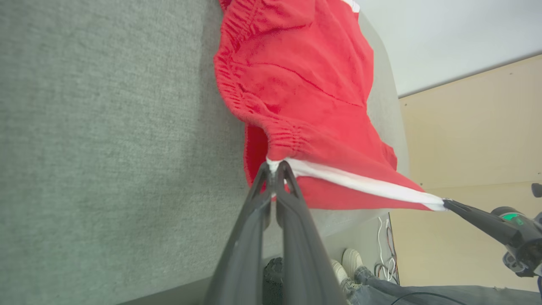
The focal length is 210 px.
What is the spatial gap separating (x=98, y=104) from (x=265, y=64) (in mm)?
123

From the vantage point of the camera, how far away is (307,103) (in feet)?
0.65

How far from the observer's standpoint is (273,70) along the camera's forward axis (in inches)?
6.87

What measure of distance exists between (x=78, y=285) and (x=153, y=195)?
2.19 inches

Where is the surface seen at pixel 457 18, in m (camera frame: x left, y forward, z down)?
(-0.663, 0.690, -0.515)

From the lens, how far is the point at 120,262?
0.364 feet

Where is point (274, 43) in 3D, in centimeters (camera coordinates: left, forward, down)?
(-0.2, 18.2, -10.6)

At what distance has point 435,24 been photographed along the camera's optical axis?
715mm

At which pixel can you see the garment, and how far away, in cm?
[305,85], 19.7 cm

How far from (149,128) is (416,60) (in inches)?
45.26

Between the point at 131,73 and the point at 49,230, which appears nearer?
the point at 49,230

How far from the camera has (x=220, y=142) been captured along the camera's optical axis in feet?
0.52

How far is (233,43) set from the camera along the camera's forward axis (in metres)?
0.17

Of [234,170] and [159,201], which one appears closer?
[159,201]

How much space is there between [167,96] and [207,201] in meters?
0.08

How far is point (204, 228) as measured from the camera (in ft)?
0.49

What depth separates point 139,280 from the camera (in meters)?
0.12

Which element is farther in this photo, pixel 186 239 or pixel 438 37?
pixel 438 37
